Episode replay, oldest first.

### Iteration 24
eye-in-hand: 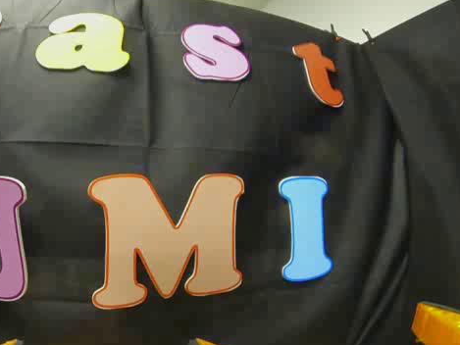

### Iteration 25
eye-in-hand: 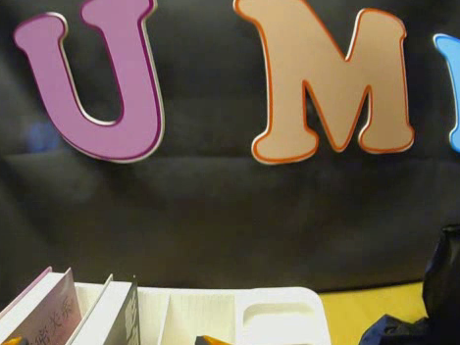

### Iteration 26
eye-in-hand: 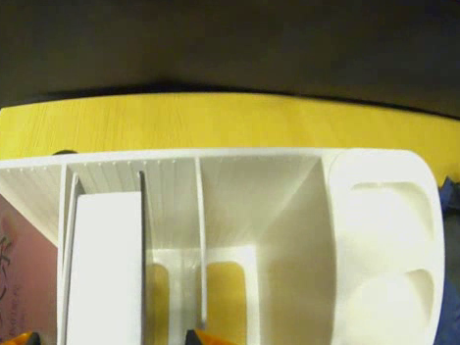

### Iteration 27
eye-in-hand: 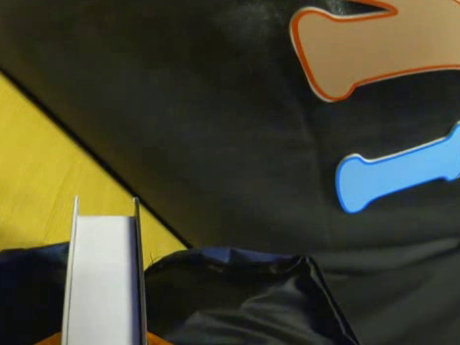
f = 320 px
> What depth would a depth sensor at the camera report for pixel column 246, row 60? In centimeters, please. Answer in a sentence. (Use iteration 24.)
From the lens, pixel column 246, row 60 is about 88.9 centimetres away.
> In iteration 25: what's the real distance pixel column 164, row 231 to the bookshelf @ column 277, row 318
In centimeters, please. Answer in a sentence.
The Euclidean distance from pixel column 164, row 231 to the bookshelf @ column 277, row 318 measures 31.1 centimetres.
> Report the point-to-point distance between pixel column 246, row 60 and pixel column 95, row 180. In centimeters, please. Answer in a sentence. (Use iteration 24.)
The 3D distance between pixel column 246, row 60 and pixel column 95, row 180 comes to 58.9 centimetres.
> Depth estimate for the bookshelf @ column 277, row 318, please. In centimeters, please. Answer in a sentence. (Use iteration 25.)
Along the camera's viewing axis, the bookshelf @ column 277, row 318 is 33.8 centimetres out.
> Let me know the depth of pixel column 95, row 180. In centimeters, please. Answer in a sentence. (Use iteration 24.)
The distance from the camera to pixel column 95, row 180 is 63.4 centimetres.
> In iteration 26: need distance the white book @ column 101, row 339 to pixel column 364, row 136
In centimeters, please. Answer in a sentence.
The actual distance between the white book @ column 101, row 339 and pixel column 364, row 136 is close to 54.4 centimetres.
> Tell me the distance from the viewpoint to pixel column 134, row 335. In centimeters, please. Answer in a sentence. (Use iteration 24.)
The depth of pixel column 134, row 335 is 60.5 centimetres.
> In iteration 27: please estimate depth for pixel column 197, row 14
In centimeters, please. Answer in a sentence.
The distance between the camera and pixel column 197, row 14 comes out to 25.6 centimetres.
